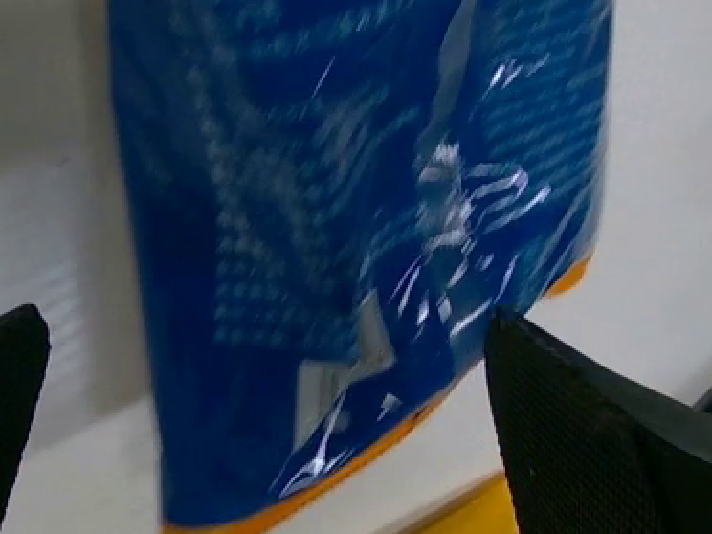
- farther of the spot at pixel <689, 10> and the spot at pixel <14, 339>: spot at pixel <689, 10>
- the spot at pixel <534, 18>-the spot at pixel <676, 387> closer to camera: spot at pixel <534, 18>
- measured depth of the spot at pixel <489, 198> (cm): 19.8
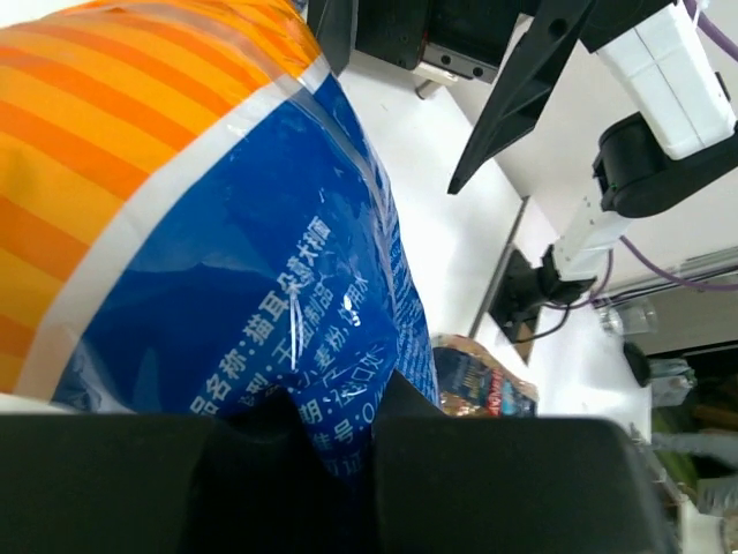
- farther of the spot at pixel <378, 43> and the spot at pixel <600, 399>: spot at pixel <600, 399>
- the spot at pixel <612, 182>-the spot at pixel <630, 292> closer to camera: spot at pixel <612, 182>
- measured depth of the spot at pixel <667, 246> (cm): 96.6
